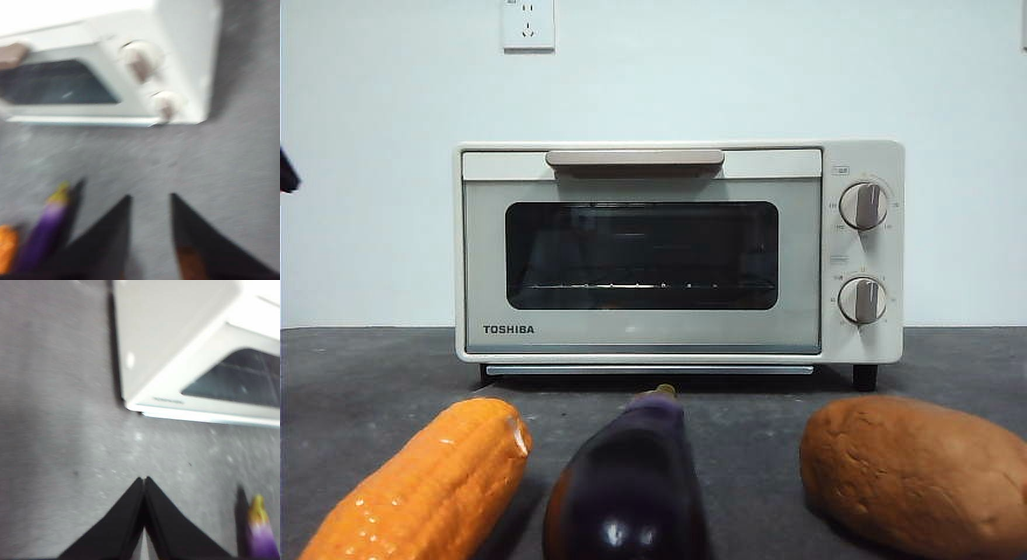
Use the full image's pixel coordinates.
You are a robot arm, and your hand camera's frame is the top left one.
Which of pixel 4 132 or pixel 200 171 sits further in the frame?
pixel 4 132

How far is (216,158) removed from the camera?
0.33 metres

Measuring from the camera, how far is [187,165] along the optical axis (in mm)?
344

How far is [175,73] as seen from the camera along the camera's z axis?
25.3 centimetres

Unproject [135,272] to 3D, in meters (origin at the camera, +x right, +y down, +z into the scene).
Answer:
(-0.005, 0.154, 0.309)

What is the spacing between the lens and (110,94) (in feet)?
1.08

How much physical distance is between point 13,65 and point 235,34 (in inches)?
12.87

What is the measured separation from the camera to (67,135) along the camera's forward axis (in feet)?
1.50

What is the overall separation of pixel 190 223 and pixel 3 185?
0.45 m

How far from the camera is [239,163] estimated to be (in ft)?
1.04

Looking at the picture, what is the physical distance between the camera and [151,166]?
1.194ft

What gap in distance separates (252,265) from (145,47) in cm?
19.8

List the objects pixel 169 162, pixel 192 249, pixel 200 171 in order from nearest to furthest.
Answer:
pixel 192 249, pixel 200 171, pixel 169 162

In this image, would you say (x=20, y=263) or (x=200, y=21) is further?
(x=20, y=263)

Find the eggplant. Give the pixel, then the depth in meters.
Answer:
[47, 228], 0.343 meters

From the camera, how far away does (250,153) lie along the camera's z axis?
0.32 meters

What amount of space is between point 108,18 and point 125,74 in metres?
0.07

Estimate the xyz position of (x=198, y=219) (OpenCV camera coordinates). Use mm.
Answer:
(21, 28, 93)
